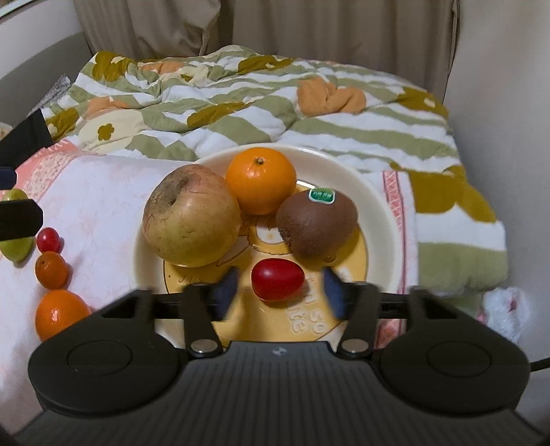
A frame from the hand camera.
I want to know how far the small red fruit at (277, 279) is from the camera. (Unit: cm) 12.9 cm
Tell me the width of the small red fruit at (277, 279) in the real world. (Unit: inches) 1.1 in
